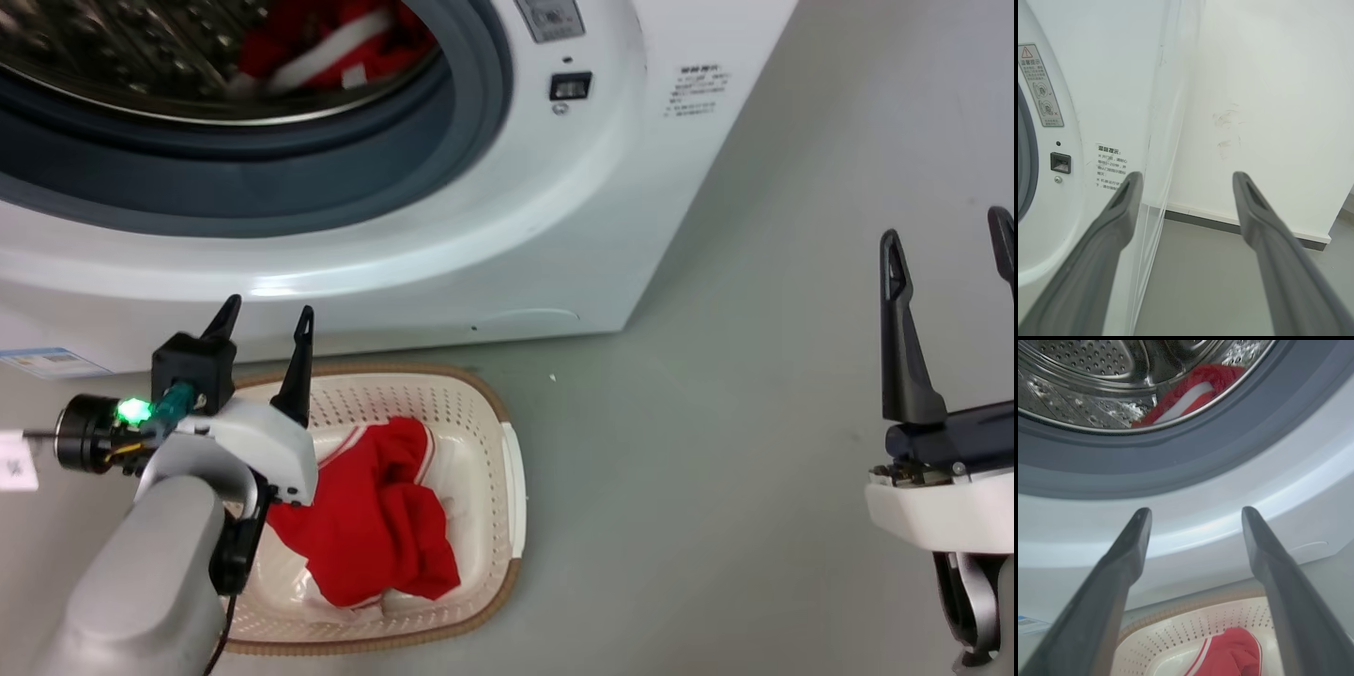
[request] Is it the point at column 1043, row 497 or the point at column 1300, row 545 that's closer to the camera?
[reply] The point at column 1043, row 497
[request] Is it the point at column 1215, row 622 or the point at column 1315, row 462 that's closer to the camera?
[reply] The point at column 1315, row 462
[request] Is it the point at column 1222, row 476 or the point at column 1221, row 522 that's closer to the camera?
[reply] The point at column 1222, row 476
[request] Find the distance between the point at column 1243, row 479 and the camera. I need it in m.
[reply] ~0.225 meters
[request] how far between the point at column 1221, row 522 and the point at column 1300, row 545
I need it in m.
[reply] ~0.163 meters
